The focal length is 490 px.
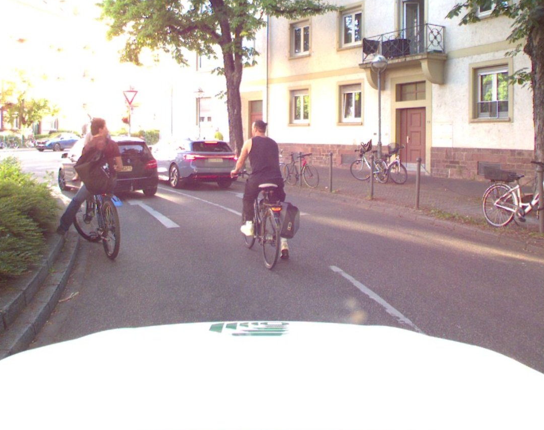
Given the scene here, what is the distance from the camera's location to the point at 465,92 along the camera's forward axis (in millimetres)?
15179

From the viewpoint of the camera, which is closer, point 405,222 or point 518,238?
point 518,238

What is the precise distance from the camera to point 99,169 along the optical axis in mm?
6130

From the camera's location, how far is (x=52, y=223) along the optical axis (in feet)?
20.5

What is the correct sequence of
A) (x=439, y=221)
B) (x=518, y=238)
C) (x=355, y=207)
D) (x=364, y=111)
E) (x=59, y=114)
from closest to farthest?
(x=518, y=238) < (x=439, y=221) < (x=355, y=207) < (x=364, y=111) < (x=59, y=114)

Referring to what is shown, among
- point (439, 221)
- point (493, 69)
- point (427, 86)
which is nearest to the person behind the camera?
point (439, 221)

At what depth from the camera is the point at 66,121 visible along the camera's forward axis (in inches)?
2316

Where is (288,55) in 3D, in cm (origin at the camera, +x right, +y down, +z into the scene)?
(75, -731, 2194)

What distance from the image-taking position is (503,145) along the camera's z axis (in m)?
14.3

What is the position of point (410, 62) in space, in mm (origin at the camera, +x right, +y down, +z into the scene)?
(4685, -5113, 16361)

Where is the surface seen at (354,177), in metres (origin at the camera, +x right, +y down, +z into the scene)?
(2.70, -1.29, 16.54)

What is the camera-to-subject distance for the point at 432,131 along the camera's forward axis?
16543 millimetres

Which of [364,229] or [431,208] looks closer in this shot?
[364,229]

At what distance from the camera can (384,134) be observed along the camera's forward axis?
1829cm

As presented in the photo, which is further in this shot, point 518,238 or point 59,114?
point 59,114

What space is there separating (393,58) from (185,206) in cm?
953

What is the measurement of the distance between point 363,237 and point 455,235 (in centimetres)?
153

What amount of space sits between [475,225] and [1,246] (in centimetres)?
708

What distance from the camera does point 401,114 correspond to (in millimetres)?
17840

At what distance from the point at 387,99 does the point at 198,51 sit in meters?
8.94

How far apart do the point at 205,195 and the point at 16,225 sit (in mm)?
7831

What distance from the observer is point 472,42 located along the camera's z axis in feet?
48.3

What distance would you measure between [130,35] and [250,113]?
744cm
